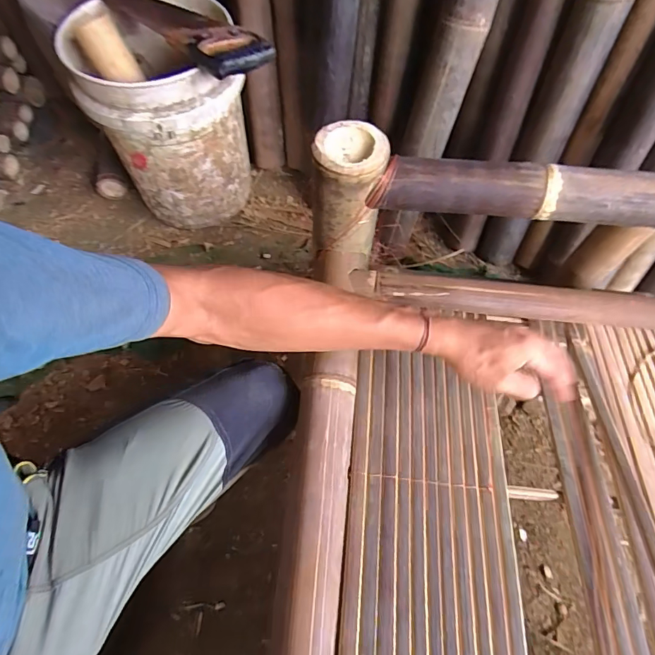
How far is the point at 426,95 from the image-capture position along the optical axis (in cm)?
73.8

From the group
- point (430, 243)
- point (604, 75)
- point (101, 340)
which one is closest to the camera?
point (101, 340)

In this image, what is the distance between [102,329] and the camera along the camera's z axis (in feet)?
0.952

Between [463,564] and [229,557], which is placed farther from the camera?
[229,557]

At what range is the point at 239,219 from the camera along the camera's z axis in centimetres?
101.4

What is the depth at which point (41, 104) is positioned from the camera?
3.660 ft

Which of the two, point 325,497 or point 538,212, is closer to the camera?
point 325,497

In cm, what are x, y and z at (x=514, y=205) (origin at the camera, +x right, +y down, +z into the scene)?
(21.0, -13.8, 47.5)

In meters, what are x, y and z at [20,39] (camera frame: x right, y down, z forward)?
(-0.755, -0.708, 1.032)

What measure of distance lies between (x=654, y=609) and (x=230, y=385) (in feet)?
1.573

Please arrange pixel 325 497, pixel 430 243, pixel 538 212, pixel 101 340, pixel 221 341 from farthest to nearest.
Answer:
pixel 430 243 > pixel 538 212 > pixel 325 497 > pixel 221 341 > pixel 101 340

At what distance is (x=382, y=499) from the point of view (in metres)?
0.446

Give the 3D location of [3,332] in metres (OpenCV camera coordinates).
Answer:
(-0.186, 0.003, 0.243)

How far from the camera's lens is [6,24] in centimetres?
101.2

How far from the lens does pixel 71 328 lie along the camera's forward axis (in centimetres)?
27.3

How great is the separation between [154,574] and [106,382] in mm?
357

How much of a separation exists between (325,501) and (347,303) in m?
0.205

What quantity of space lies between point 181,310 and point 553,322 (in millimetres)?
463

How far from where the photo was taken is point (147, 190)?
2.939 feet

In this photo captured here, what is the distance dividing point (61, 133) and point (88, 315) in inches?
44.37

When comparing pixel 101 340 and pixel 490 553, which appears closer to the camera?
pixel 101 340

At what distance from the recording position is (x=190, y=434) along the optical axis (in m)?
0.472

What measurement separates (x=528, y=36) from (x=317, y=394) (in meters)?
0.687
